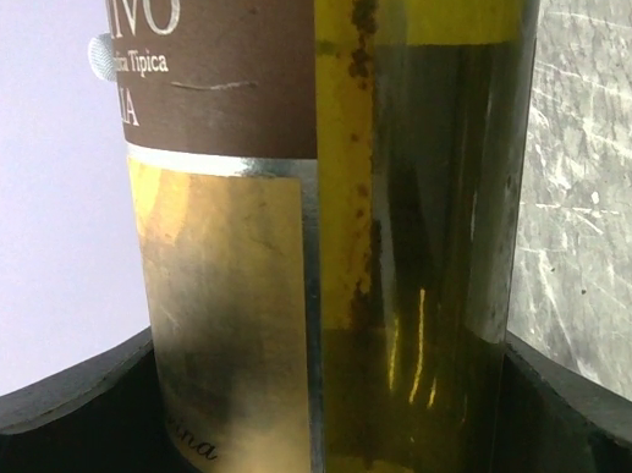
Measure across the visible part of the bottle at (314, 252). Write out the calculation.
Physical size ≈ 6.3 cm
Edge pixels: (141, 252), (512, 252)
Apparent size = 512 − 141 = 371 px
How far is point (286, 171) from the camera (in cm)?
6.9
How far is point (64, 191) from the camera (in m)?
0.635
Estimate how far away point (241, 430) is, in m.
0.084
